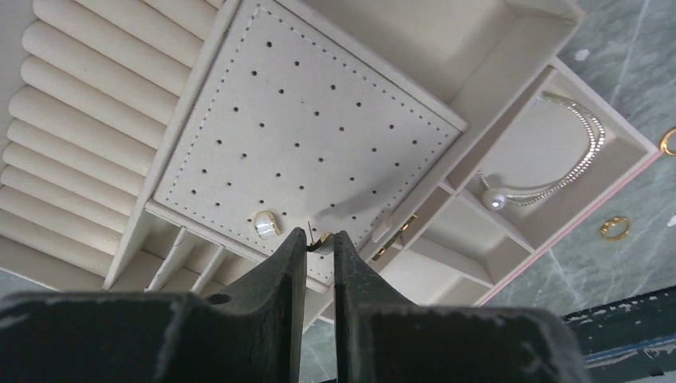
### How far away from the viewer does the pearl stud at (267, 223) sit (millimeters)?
160 mm

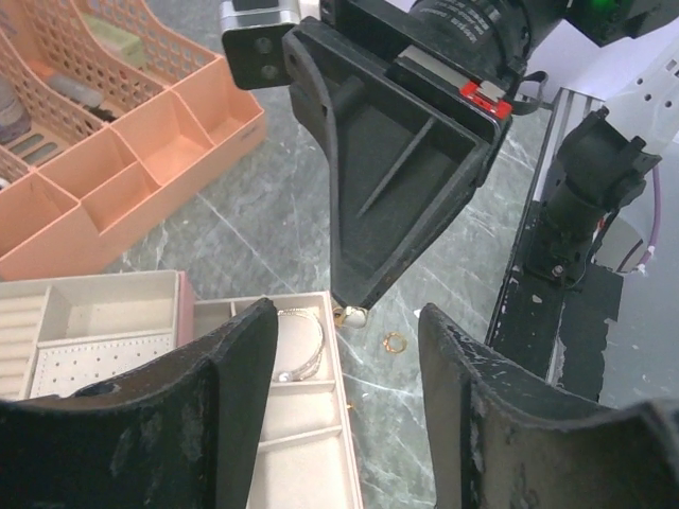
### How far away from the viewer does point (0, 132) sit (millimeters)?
541 mm

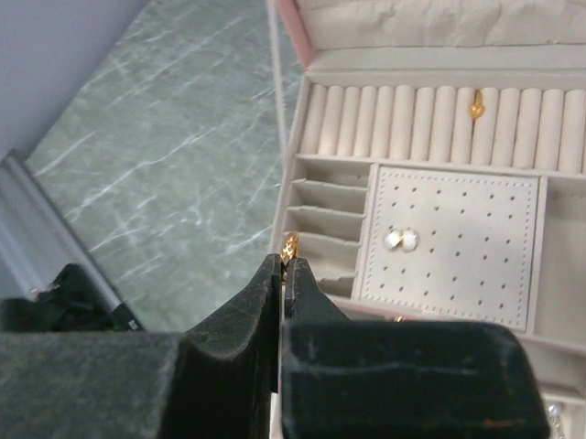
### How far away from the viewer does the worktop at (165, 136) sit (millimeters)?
448 mm

